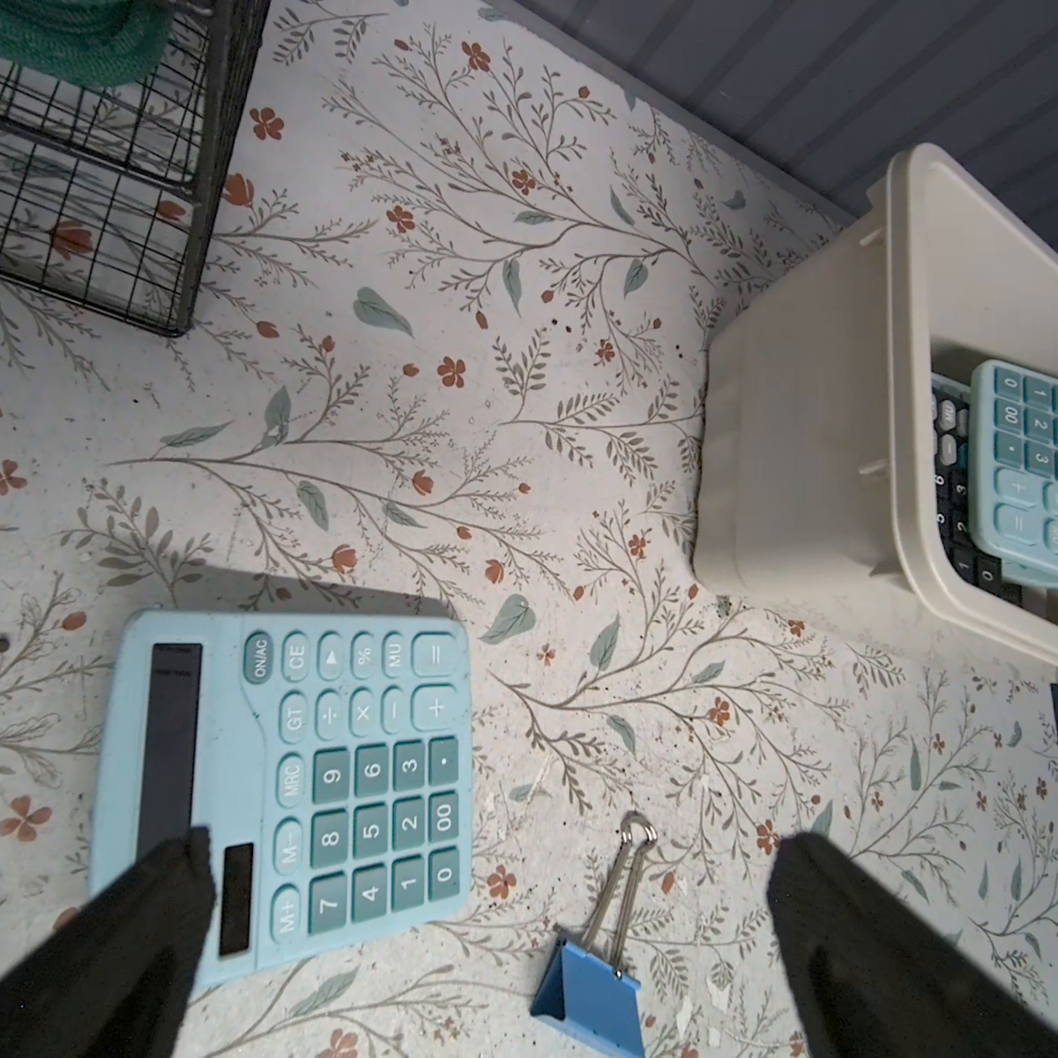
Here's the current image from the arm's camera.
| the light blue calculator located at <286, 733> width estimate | 14.3 cm. |
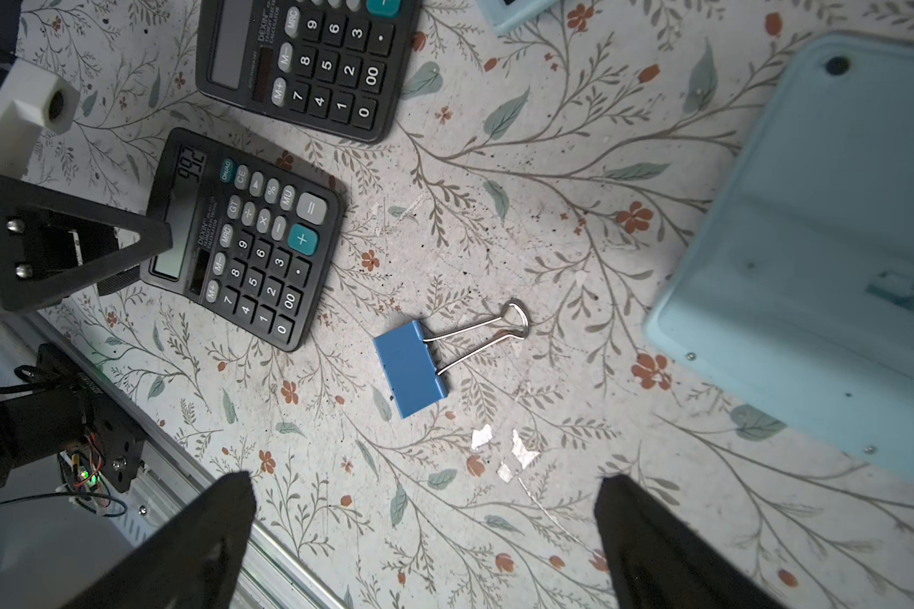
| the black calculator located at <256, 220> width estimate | 12.2 cm. |
